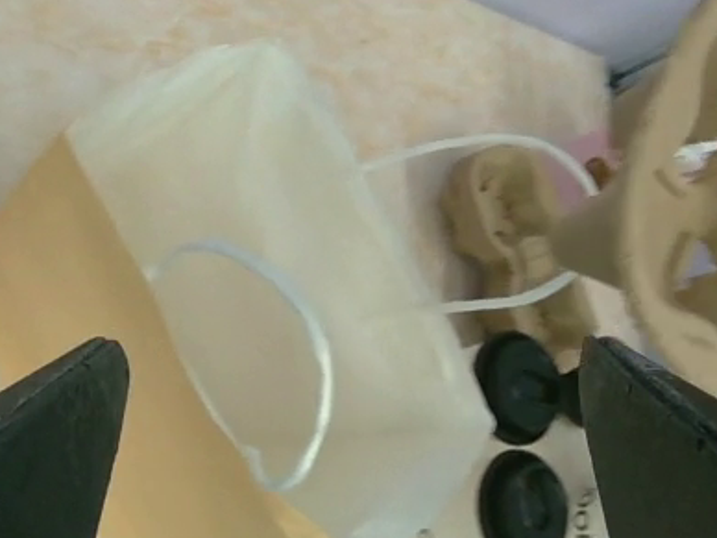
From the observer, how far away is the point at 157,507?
381mm

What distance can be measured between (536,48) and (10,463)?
0.919 metres

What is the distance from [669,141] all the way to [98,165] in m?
0.226

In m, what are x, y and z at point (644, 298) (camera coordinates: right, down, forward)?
(0.065, 0.007, 0.184)

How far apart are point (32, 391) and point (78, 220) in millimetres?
217

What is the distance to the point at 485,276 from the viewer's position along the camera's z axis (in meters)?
0.792

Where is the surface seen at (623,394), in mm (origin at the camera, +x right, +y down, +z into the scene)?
(41, 20, 125)

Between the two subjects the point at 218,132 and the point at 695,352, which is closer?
the point at 695,352

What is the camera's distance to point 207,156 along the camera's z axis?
0.421 metres

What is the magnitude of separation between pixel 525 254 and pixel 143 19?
387 millimetres

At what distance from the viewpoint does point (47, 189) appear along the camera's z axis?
32.6 cm

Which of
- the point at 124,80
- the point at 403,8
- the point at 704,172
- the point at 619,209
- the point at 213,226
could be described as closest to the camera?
the point at 619,209

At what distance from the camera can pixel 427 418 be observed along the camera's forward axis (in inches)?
15.29

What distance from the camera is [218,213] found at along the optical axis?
0.435 meters

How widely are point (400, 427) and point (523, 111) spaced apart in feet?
1.914

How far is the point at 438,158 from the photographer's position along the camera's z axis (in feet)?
2.610

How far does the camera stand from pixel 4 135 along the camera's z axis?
54.8 centimetres

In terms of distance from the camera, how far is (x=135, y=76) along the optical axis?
0.618 m

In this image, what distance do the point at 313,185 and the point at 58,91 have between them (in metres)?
0.287

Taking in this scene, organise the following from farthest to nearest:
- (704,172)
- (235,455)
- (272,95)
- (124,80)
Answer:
(124,80)
(272,95)
(235,455)
(704,172)

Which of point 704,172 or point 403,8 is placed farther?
point 403,8

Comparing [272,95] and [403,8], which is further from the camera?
[403,8]

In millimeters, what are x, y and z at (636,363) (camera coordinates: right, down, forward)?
(44, 15, 126)
